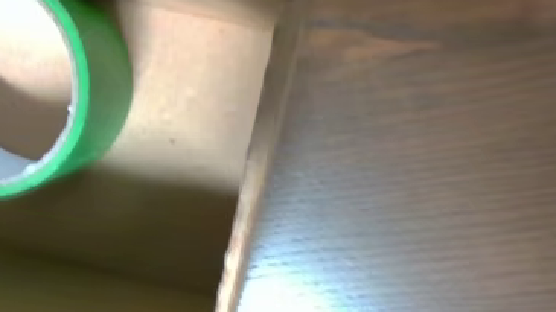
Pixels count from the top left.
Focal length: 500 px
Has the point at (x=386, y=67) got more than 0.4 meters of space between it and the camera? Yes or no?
no
